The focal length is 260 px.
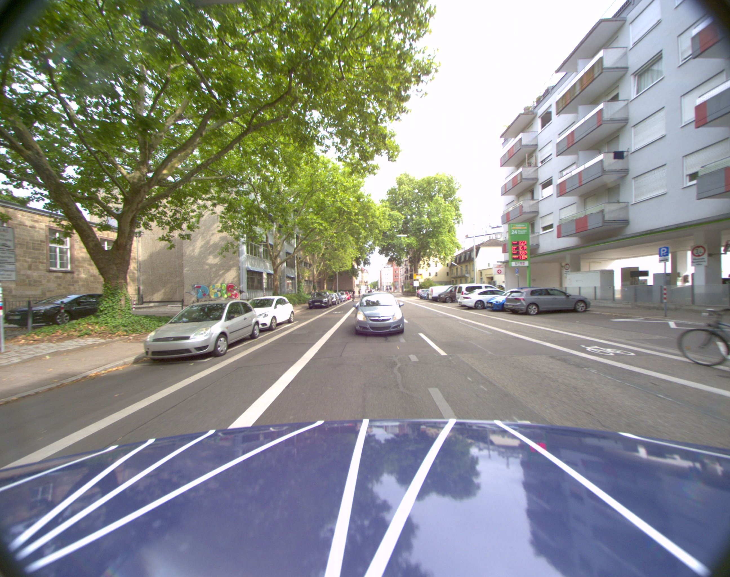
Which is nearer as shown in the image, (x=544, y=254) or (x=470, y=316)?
(x=470, y=316)

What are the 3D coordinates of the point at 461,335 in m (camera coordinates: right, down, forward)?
(3.30, 1.51, 8.92)

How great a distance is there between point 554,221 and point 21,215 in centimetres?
3827

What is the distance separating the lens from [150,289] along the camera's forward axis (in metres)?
26.5

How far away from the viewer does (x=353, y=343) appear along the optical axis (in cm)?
798

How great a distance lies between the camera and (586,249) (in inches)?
671

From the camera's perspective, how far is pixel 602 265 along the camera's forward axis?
26.9m

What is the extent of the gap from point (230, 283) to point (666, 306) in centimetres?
3181

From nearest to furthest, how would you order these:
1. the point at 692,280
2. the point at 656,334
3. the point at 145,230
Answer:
the point at 656,334 < the point at 692,280 < the point at 145,230

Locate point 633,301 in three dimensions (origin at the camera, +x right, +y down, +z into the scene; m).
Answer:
(14.79, 0.58, 14.22)

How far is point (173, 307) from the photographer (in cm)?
2562

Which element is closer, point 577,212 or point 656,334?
point 656,334

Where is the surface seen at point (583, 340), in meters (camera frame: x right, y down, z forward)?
(6.58, 1.49, 7.76)

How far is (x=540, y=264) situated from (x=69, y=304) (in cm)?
3569

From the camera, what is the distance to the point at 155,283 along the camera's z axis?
2651 centimetres

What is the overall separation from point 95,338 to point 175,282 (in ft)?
70.3

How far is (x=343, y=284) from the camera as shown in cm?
7542

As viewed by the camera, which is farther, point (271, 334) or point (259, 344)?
point (271, 334)

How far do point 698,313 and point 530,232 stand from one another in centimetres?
1328

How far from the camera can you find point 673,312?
40.2 feet

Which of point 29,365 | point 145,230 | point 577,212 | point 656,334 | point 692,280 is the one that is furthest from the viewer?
point 577,212

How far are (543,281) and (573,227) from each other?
12.5m

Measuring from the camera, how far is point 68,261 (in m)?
20.3
